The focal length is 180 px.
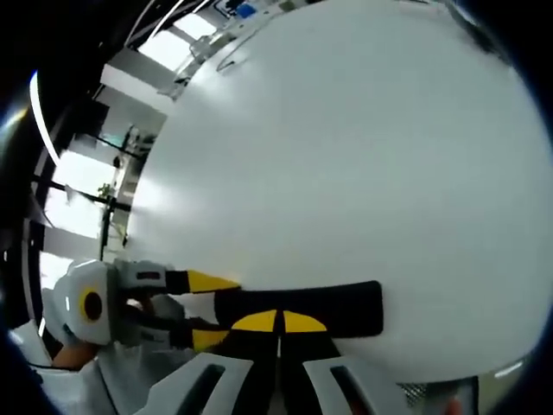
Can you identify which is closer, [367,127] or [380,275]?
[380,275]

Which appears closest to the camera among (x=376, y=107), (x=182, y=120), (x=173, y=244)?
(x=376, y=107)

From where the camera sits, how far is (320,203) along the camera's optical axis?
143 millimetres

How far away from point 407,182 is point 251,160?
0.163 m

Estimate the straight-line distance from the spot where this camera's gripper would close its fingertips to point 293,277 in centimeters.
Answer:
1.9

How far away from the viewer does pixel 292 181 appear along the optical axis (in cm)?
16.3

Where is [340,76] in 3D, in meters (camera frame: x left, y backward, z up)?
(-0.076, -0.159, 0.180)

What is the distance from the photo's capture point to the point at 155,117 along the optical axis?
301.0 cm

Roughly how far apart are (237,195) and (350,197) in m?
0.123

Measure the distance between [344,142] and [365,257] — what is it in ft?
0.325

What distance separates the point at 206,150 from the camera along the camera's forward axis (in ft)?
0.896

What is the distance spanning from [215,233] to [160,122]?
4674 millimetres

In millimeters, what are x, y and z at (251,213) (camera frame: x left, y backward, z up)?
(27, -182, 10)

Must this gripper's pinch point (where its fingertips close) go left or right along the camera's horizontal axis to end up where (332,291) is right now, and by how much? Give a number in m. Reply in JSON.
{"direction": "right", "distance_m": 0.025}

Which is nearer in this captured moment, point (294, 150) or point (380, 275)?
point (380, 275)

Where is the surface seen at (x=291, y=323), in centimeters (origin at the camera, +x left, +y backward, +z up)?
(-0.8, -8.9, -5.5)

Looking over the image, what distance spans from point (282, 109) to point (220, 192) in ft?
0.432

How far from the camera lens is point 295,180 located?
0.162 meters

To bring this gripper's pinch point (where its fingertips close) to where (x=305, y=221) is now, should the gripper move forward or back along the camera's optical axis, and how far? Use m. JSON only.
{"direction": "forward", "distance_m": 0.020}

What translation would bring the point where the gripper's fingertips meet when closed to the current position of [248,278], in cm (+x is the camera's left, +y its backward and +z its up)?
(3.9, -3.8, 0.3)

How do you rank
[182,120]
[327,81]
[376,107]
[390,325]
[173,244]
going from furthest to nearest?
[182,120] → [173,244] → [327,81] → [376,107] → [390,325]

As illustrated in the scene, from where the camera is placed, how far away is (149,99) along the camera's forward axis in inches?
102.09

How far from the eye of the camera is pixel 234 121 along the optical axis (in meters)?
0.249

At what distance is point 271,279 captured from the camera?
15.2 centimetres

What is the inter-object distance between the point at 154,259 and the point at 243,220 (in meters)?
0.255

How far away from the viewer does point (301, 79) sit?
19.4cm

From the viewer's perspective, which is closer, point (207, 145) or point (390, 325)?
point (390, 325)
